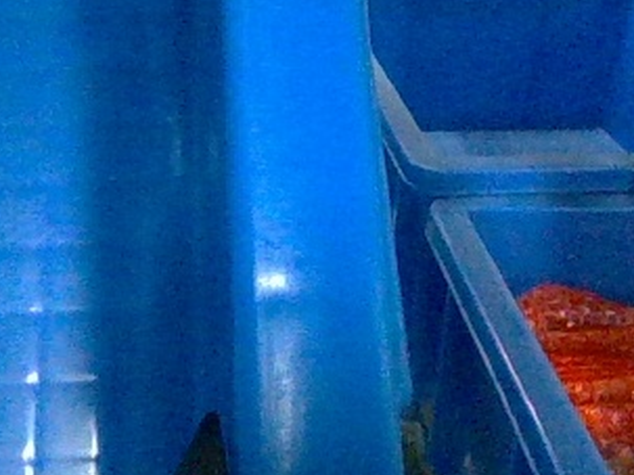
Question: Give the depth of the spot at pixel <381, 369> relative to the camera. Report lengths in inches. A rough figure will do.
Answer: 3 in

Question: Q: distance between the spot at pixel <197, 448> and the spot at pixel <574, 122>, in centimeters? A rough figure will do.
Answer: 87 cm

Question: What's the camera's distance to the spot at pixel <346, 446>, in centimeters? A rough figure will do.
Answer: 8 cm

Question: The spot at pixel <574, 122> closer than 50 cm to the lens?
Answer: no

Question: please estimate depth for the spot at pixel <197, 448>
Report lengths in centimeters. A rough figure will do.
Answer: 9 cm

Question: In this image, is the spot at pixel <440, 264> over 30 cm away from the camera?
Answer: yes

